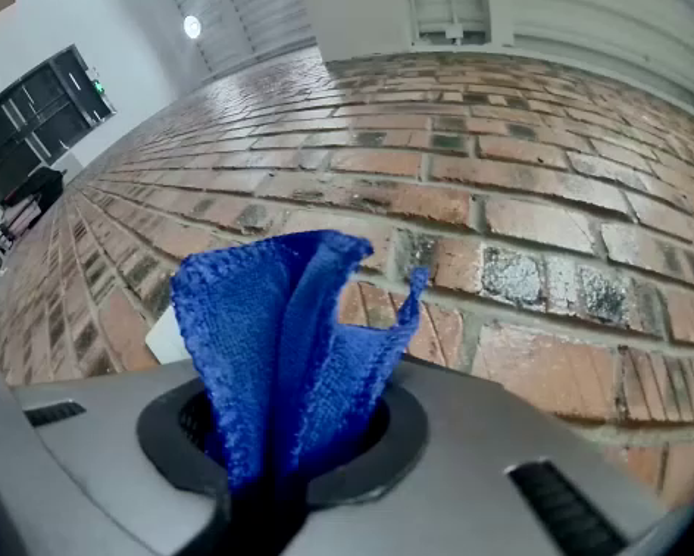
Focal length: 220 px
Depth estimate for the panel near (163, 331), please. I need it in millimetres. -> 157 millimeters
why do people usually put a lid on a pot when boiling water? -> A lid traps heat and steam, so the water boils faster.
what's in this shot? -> A blue cloth pokes out of a dark round opening in a grey gripper, with a brick surface behind it and a dark-framed window off to the left.
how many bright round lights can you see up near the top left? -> Just one
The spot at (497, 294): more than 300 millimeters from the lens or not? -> nope
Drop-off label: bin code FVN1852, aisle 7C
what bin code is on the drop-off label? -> The bin code is FVN1852.
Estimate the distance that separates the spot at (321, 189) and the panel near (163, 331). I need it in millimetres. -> 217 millimeters
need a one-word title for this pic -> Cloth
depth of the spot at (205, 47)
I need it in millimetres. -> 2255 millimeters
